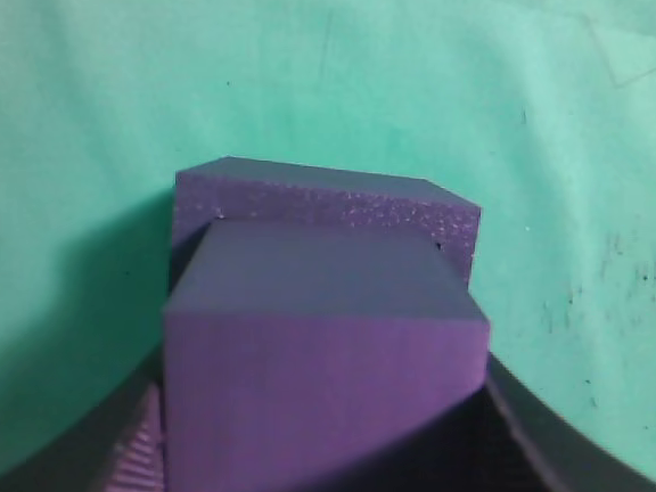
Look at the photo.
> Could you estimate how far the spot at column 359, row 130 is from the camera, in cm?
22.3 cm
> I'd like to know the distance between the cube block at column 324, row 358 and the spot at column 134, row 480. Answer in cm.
3.4 cm
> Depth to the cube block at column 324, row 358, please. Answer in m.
0.093 m
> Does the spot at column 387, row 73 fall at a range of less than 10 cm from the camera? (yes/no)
no
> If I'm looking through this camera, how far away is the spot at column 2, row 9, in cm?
21.5 cm
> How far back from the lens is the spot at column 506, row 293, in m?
0.236 m
